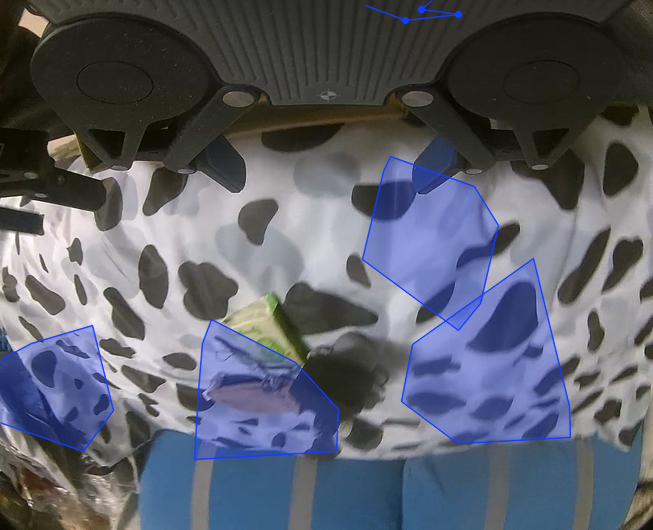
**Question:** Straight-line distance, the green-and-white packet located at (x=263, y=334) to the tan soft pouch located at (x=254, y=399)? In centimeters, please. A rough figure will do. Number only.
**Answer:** 16

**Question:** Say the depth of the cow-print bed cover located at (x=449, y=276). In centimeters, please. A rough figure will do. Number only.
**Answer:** 23

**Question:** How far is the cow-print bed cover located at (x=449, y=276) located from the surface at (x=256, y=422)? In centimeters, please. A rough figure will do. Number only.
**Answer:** 40

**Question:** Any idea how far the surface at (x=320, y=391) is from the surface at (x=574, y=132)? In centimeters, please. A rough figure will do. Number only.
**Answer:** 26

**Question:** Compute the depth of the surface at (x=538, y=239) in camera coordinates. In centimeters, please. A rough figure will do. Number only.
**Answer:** 21

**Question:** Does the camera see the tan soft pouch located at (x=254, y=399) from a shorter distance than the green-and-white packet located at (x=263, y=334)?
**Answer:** No

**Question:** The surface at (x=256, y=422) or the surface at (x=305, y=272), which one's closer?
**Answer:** surface at (x=305, y=272)

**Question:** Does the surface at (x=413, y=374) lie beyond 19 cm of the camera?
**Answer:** Yes

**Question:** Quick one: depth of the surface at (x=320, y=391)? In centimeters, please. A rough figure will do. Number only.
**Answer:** 26

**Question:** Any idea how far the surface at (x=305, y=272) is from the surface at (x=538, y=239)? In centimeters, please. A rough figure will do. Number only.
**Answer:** 20

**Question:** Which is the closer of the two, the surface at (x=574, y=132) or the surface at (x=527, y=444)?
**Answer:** surface at (x=574, y=132)

